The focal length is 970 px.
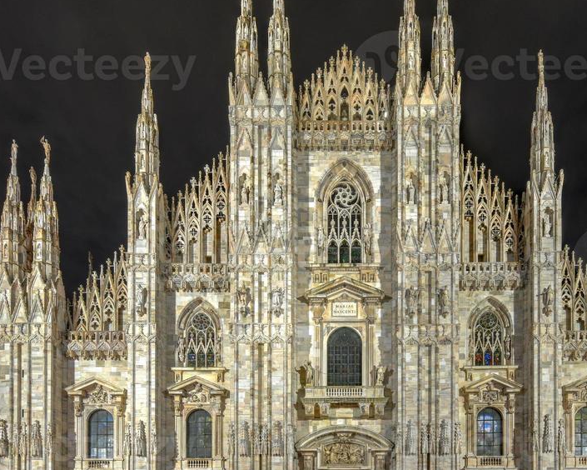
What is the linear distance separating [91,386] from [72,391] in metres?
0.89

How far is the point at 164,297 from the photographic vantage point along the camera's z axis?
46.5 metres

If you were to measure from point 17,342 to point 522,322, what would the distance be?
77.2 feet

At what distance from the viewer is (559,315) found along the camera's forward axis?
44031 millimetres

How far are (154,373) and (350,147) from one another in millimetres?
14363

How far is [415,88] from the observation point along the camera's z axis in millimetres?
46256

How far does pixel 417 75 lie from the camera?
46566 millimetres

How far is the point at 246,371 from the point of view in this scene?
44.5 metres

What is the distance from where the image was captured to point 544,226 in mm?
44733

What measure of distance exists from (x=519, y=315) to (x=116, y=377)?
19.3m

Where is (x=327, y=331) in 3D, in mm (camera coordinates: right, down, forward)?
(1625, 4574, 45870)

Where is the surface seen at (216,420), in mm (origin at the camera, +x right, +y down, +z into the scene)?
(-3628, 8684, 45242)

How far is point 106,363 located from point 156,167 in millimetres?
9598

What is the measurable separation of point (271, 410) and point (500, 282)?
12435 mm

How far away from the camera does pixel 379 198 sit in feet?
155

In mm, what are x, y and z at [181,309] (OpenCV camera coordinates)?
(-5371, 3575, 46551)

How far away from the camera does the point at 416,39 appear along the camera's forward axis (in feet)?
154

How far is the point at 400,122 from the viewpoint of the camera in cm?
4625
